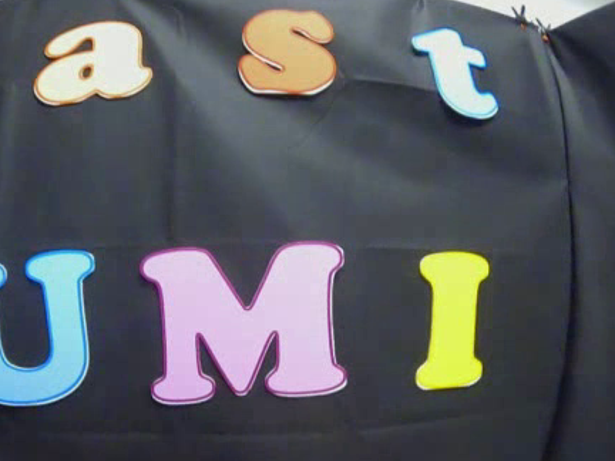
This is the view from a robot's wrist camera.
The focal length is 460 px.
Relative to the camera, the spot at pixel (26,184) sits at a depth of 60.9 centimetres.
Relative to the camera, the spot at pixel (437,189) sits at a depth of 72.1 centimetres.
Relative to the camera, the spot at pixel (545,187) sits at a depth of 77.1 centimetres.
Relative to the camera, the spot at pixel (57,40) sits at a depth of 65.3 centimetres.
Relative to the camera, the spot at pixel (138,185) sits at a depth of 63.8 centimetres.
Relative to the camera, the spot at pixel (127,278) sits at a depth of 61.3 centimetres.
